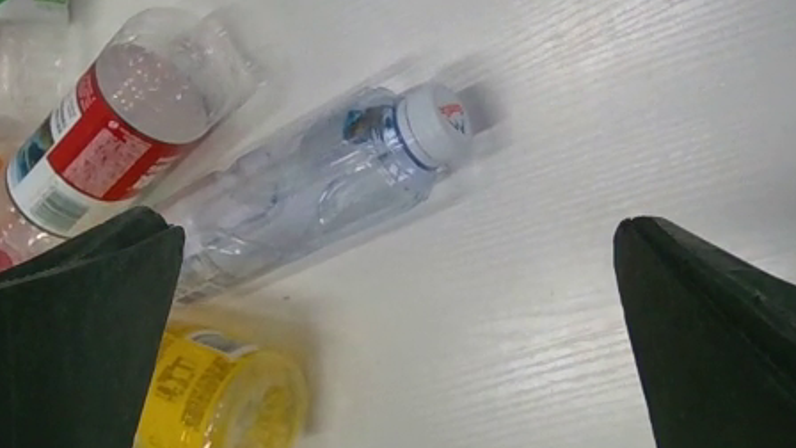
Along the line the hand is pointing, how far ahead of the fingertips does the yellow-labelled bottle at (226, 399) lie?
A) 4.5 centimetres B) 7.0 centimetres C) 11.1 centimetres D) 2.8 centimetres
A

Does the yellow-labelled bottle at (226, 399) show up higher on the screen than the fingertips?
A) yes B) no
B

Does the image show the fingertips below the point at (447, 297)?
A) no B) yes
A

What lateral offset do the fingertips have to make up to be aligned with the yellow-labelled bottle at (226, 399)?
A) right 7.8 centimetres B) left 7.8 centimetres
B

